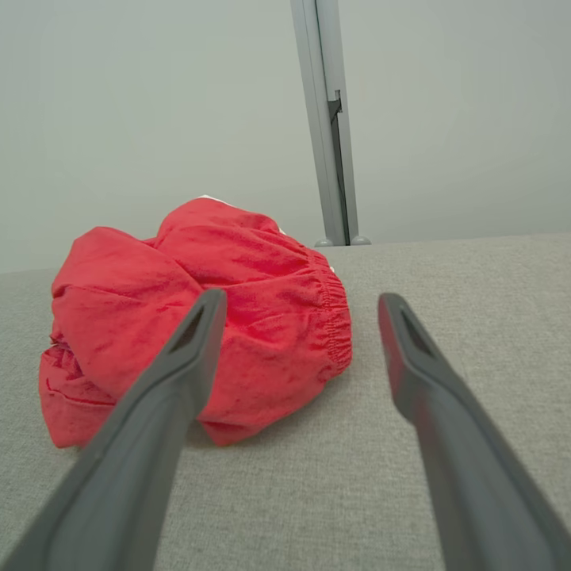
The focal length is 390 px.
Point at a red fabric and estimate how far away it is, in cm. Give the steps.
Position in the image: (130, 282)
Edge pixels: (54, 323), (350, 320)
Size in pixels = √((350 − 54)² + (323 − 320)²) = 296 px
Actual size ≈ 15.9 cm
Depth = focal length × actual size ÷ size in pixels = 390 × 15.9 ÷ 296 = 20.9 cm
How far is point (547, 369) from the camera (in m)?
0.231
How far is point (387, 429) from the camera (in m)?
0.213
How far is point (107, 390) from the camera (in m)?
0.193
